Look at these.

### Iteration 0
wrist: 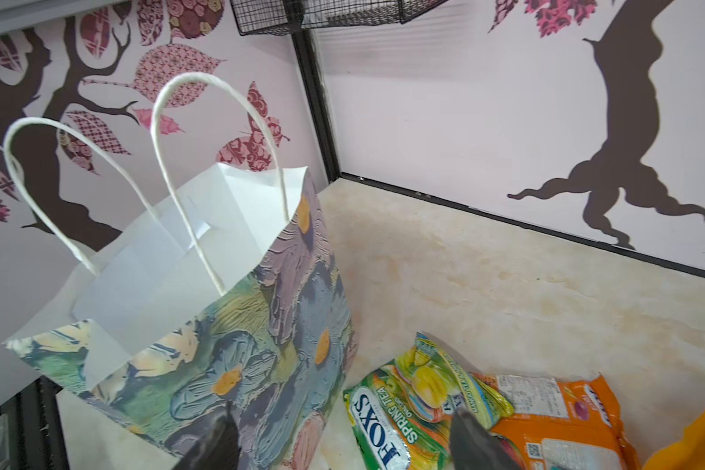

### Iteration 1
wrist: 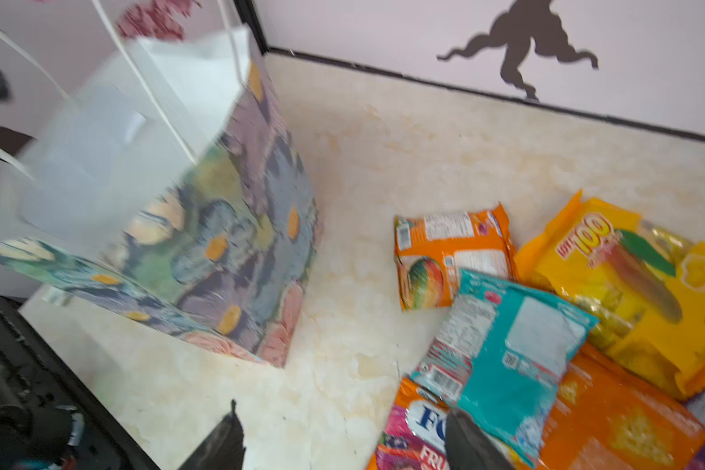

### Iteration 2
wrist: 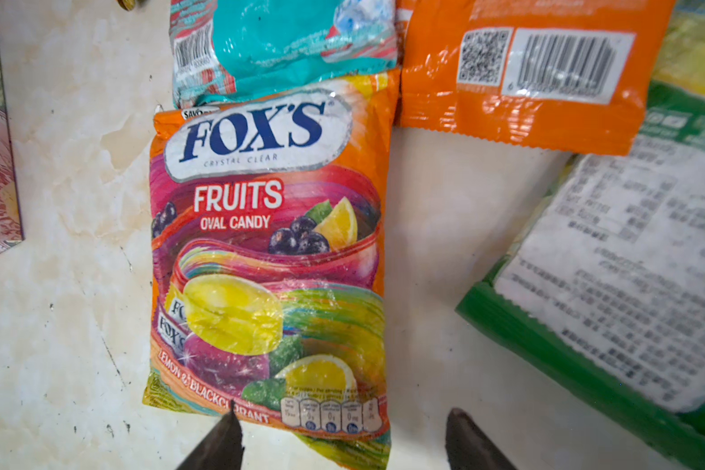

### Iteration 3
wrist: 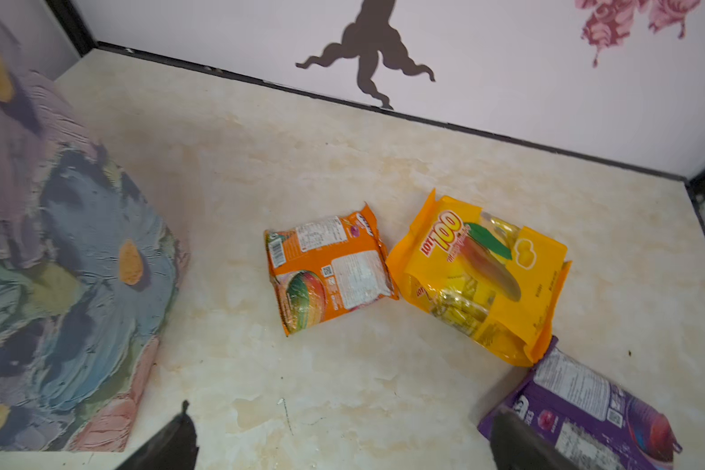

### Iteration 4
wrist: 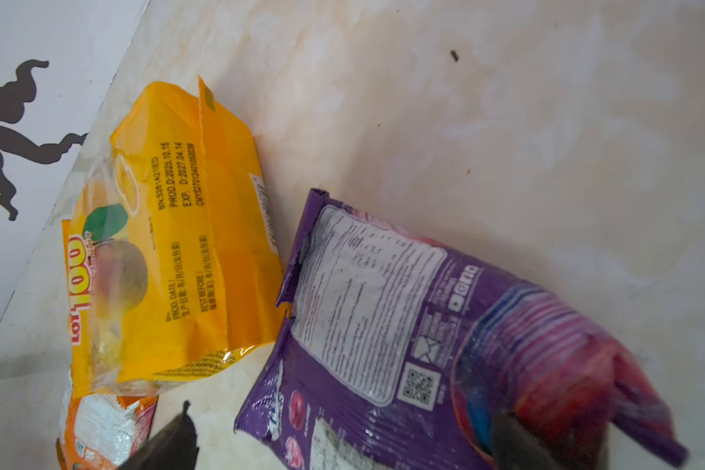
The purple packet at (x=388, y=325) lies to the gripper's right.
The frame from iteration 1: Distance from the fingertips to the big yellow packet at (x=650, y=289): 36.6cm.
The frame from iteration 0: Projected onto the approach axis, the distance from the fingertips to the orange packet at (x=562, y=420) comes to 12.9cm.
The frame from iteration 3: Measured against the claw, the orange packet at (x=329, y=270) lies left.
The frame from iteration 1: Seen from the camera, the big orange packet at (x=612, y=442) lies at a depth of 27.3cm.
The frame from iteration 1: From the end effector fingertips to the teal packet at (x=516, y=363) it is 27.7cm.
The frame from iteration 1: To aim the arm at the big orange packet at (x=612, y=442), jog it 24.8cm to the right and 17.8cm down.
